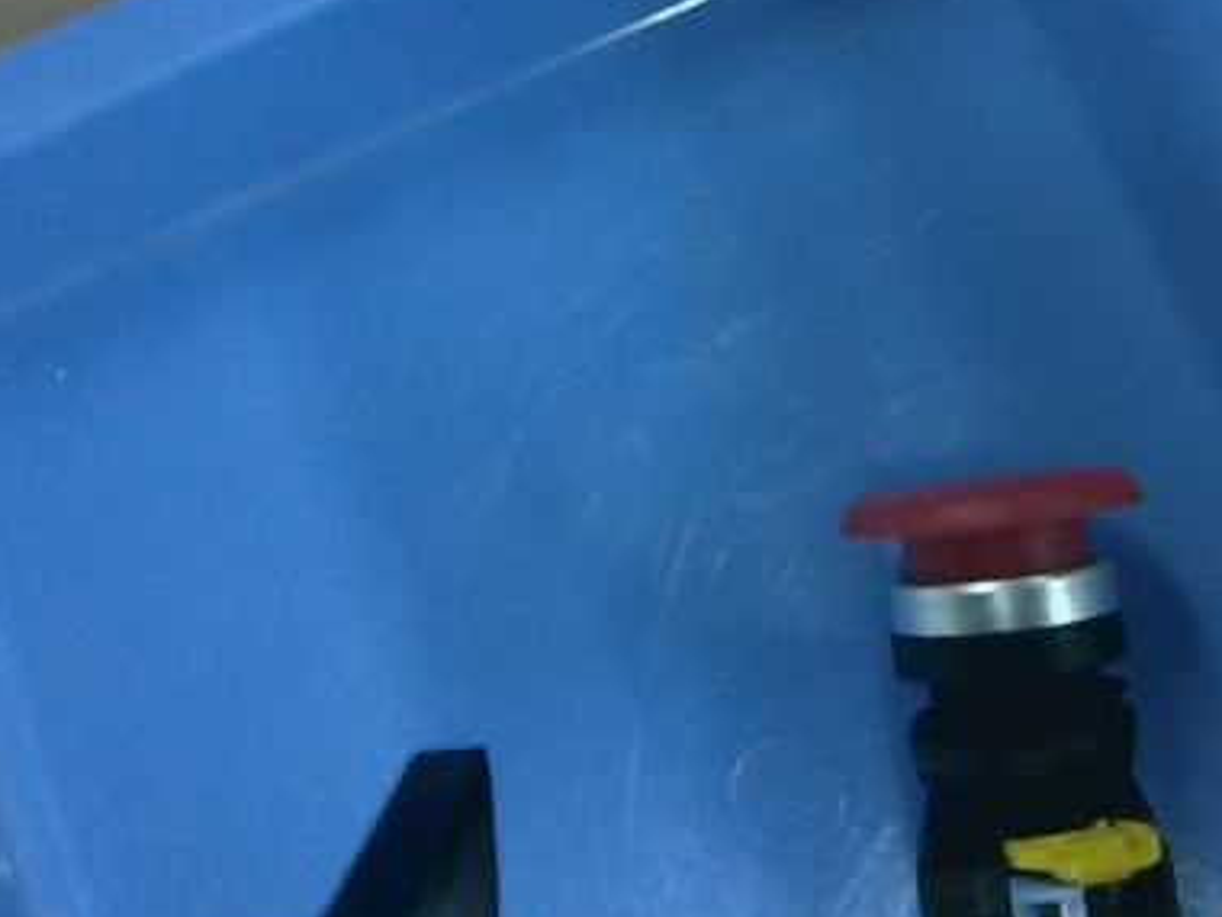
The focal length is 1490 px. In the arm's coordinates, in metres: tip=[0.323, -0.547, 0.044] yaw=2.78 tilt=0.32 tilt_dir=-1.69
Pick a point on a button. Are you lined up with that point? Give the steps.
Button: at (1008, 664)
Spot straight below the gripper: (941, 750)
Error right in the picture ~ 0.008 m
Error up in the picture ~ 0.010 m
Picture right, in the arm's axes = (cos(yaw), sin(yaw)) = (cos(2.78), sin(2.78)) = (-0.935, 0.354)
Picture up, in the arm's axes = (-sin(yaw), cos(yaw)) = (-0.354, -0.935)
Move = error right * picture right + error up * picture up = 0.008 * (-0.935, 0.354) + 0.010 * (-0.354, -0.935) = (-0.011, -0.007) m
Target = tip + move = (0.323, -0.547) + (-0.011, -0.007) = (0.312, -0.554) m
Length of the move = sqrt((-0.011)**2 + (-0.007)**2) = 0.013 m
Lined up (within 0.02 m)? 0.013 < 0.02, so yes
